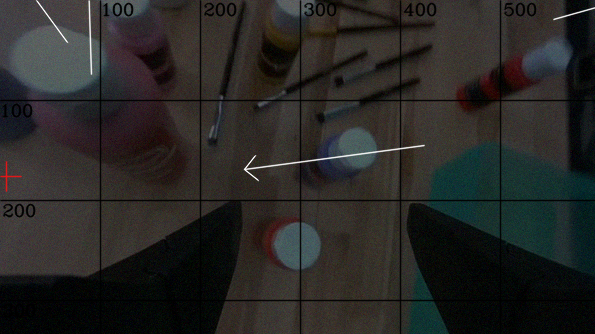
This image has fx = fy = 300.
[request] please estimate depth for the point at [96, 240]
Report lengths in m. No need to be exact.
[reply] 0.24 meters
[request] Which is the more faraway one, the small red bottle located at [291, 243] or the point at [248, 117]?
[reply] the point at [248, 117]
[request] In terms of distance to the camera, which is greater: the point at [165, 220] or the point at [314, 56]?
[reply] the point at [314, 56]
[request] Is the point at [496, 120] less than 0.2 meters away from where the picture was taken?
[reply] no
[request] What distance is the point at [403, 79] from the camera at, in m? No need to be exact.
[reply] 0.33 meters
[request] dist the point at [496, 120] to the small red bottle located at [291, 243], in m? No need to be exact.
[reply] 0.32 meters
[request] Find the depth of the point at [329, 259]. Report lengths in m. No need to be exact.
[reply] 0.28 meters
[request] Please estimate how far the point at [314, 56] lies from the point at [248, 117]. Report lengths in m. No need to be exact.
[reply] 0.10 meters
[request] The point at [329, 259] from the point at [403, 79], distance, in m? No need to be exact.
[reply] 0.21 meters
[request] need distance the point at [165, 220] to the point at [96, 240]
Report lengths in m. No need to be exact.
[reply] 0.05 meters
